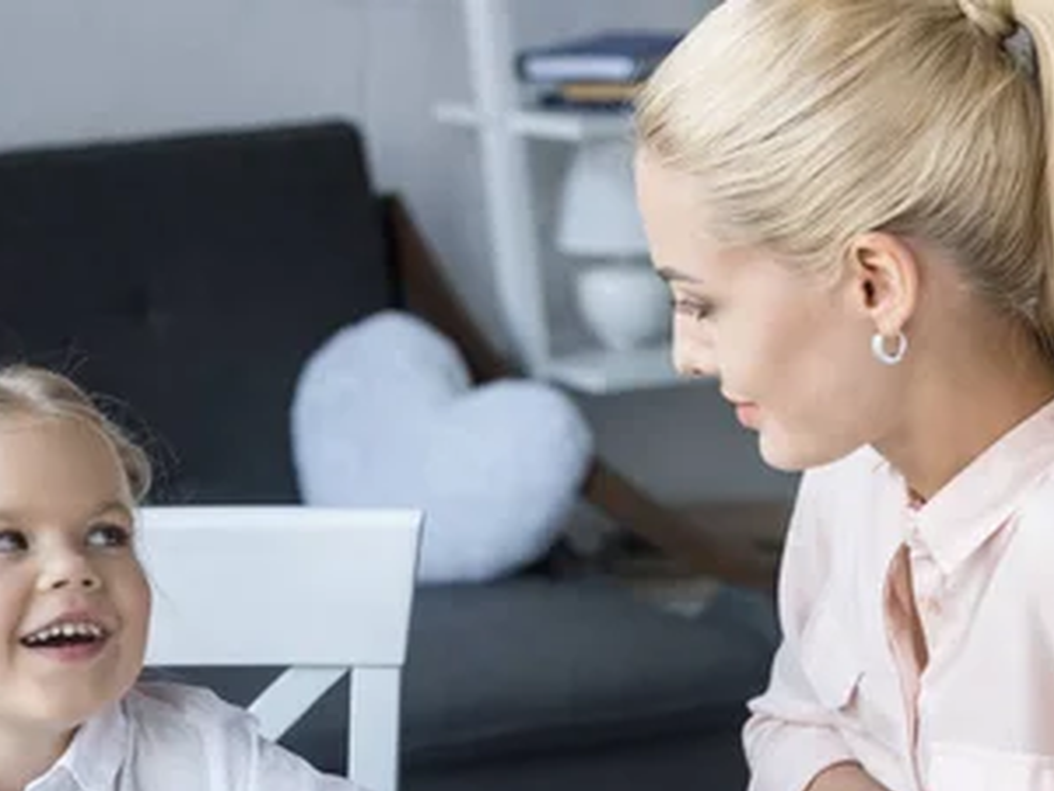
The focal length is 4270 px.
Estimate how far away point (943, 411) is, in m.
2.28
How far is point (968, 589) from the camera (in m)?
2.33
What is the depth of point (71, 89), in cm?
461.2
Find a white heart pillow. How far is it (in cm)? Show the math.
Pixel: (439, 446)
Endpoints: (306, 372), (565, 519)
Size in the image = √((565 − 306)² + (519 − 372)²) = 298 px
Actual size ≈ 29.6 cm
Distance = focal length × actual size / size in the image = 4270 × 29.6 / 298 = 424.1 cm
